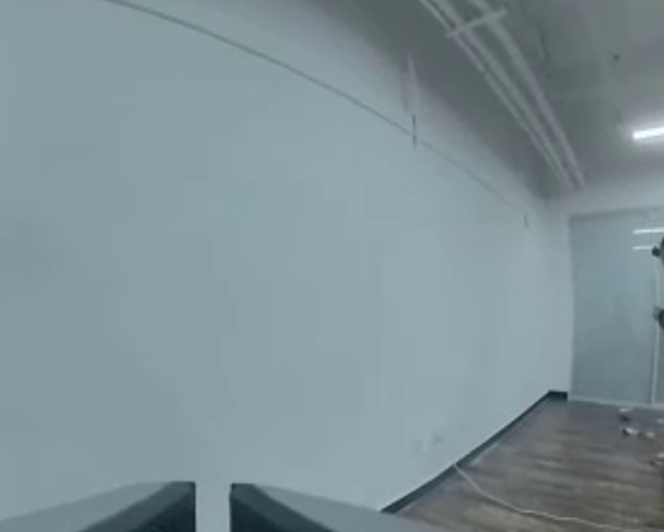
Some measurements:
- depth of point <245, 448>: 1.133 meters.
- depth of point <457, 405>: 2.402 meters.
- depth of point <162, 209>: 0.983 meters.
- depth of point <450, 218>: 2.409 meters.
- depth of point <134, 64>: 0.937 meters.
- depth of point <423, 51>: 2.416 meters.
